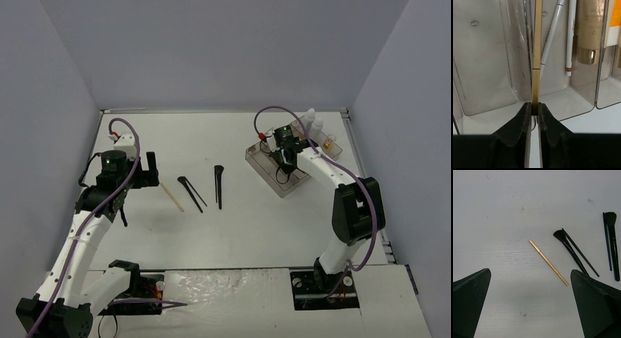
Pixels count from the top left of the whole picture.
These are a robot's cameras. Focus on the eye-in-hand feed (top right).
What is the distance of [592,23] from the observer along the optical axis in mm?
192

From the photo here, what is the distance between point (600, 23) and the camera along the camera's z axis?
187 millimetres

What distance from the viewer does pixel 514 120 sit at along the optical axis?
0.10m

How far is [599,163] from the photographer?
0.03 meters

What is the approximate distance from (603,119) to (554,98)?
0.15m

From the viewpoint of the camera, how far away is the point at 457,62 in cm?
18.7

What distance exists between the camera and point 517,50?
20.8 cm

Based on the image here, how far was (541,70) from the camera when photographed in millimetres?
228

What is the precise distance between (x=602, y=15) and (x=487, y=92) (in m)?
0.16

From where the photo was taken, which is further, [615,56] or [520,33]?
[615,56]

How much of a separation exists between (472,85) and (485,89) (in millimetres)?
16

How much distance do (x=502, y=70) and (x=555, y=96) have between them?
0.281 feet

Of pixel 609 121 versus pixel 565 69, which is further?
pixel 609 121

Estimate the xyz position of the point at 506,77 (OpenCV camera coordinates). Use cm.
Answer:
(-3.9, -0.8, 21.8)

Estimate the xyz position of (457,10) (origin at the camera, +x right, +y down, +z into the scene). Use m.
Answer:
(-0.078, -0.073, 0.166)

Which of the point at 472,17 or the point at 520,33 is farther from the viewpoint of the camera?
the point at 520,33

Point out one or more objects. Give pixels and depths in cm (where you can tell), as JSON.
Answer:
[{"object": "divider", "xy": [526, 63]}, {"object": "thin tan stick", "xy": [538, 41], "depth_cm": 12.9}, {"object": "tray", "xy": [483, 55], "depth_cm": 19.5}]

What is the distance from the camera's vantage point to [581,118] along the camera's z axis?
0.31 m
